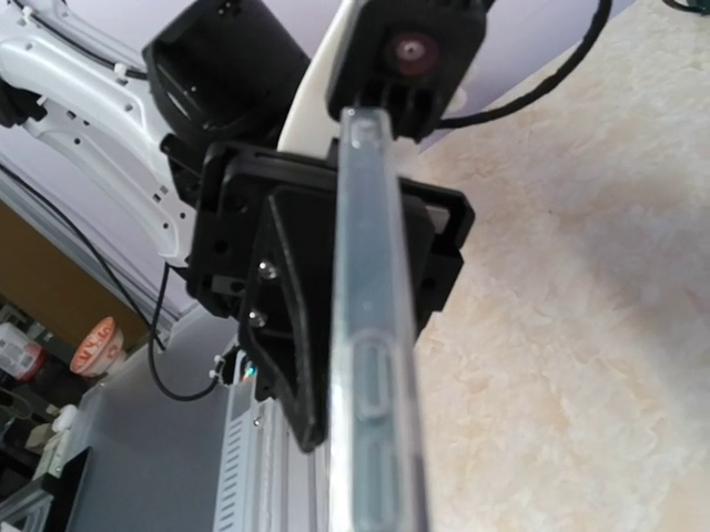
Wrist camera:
depth of the surface at 324,255
In inches, please. Format: JSON
Answer: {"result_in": 6.5}
Check if the surface at 325,269 is closer to camera than the surface at 501,232. Format: JSON
Answer: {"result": true}
what is distance between the surface at 19,186 and the surface at 175,364
In inches, please. Format: JSON
Answer: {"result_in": 13.2}
distance from camera to the surface at 698,101 in inches? Format: JSON
Answer: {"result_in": 17.0}
Which has more distance from the camera: the surface at 601,255 or the surface at 19,186? Format: JSON
Answer: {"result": "surface at 19,186"}
How far is it from the surface at 698,101 over to the surface at 324,255 in inches? Format: JSON
Answer: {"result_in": 17.0}
I'd like the distance from the camera to the surface at 175,364. In inches, please. Format: JSON
Answer: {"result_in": 30.2}
